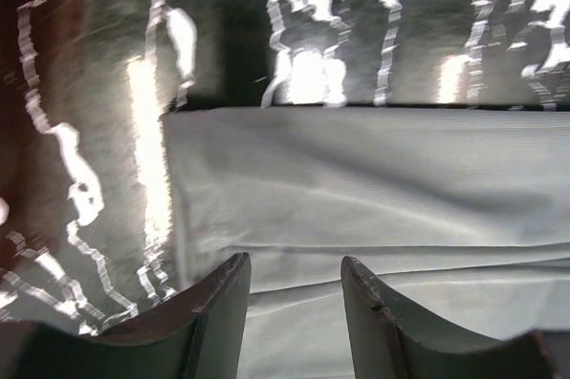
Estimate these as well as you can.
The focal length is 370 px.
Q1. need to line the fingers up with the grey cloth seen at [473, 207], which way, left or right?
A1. right

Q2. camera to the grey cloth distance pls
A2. 226 millimeters

